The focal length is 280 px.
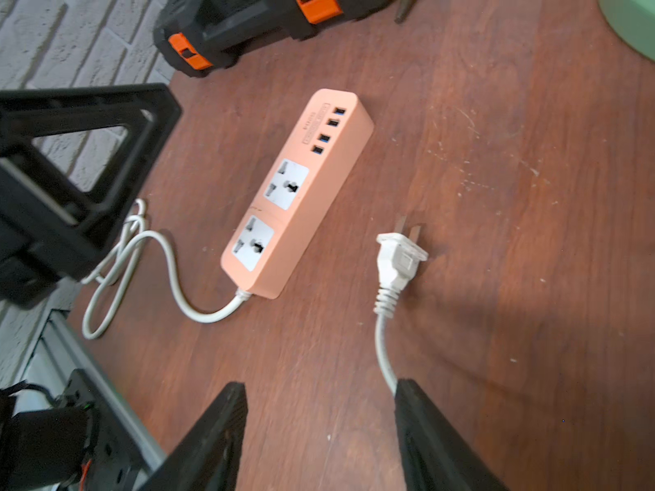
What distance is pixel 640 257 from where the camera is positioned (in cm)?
12.0

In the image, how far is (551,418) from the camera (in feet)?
0.40

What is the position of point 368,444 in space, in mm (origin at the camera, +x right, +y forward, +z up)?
(22, 156, -103)

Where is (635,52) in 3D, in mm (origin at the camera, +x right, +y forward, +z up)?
(156, 142, 91)

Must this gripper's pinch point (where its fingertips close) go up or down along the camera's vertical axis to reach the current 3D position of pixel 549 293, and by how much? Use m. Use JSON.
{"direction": "up", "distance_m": 0.028}

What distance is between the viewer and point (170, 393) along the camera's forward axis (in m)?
0.26

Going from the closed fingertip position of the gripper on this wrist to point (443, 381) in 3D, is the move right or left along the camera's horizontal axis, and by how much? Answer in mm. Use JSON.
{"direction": "right", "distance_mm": 61}

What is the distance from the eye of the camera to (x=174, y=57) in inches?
15.47

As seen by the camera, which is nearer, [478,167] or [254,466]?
[478,167]

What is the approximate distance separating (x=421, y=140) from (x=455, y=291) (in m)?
0.10

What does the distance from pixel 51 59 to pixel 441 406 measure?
679 millimetres

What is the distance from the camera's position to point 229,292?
0.26 meters

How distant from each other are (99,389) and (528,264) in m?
0.44

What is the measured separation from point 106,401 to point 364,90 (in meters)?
0.41

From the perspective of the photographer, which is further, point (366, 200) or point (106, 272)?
point (106, 272)

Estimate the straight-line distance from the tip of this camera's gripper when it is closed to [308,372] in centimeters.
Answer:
10.0

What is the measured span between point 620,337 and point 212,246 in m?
0.30

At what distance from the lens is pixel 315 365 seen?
0.618ft

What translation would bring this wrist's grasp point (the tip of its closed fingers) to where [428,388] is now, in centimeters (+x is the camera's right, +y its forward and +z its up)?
(5.4, 5.2, -2.1)

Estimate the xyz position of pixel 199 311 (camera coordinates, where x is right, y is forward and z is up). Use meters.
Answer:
(-0.128, 0.273, -0.061)

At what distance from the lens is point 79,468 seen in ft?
0.89

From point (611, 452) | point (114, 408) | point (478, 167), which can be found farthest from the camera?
point (114, 408)

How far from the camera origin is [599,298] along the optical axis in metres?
0.12

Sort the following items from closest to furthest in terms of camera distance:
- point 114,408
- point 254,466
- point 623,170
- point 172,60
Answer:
point 623,170 → point 254,466 → point 114,408 → point 172,60

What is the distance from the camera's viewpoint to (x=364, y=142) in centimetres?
21.9

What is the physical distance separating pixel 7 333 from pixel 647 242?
0.77m

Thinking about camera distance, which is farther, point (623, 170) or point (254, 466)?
point (254, 466)
